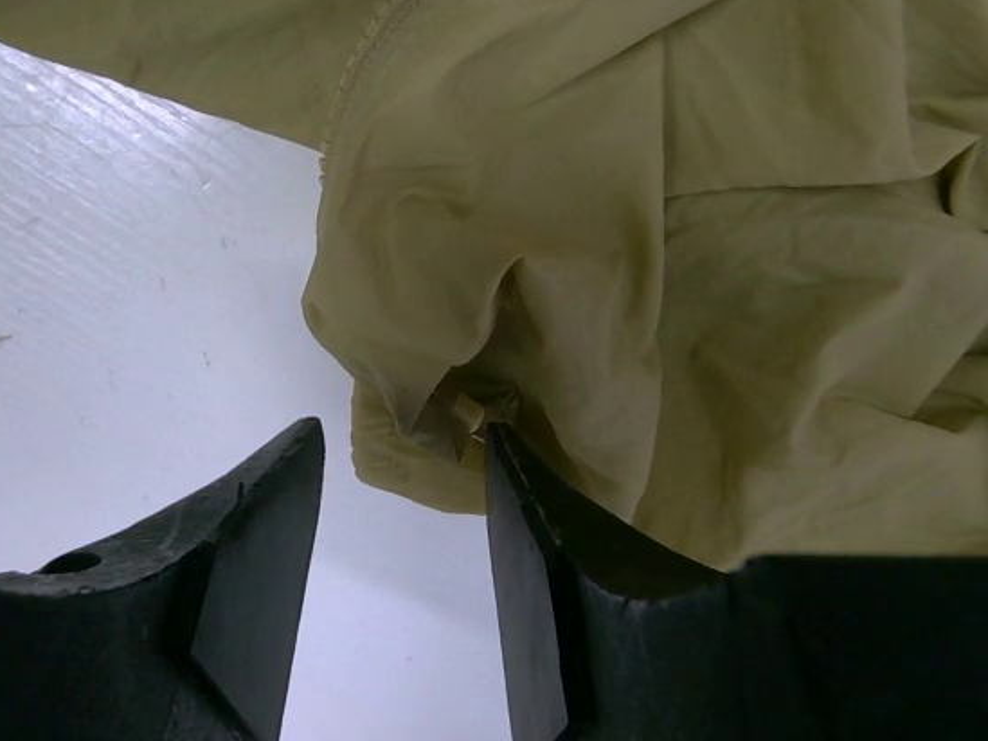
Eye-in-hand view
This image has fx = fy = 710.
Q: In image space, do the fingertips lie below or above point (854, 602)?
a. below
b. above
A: b.
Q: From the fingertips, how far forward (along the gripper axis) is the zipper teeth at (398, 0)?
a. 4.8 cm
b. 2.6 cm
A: a.
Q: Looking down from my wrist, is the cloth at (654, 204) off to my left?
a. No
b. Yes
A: a.
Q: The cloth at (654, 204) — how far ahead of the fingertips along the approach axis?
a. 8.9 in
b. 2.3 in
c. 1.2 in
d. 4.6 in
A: c.
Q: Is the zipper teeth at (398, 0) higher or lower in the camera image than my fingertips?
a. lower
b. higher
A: b.
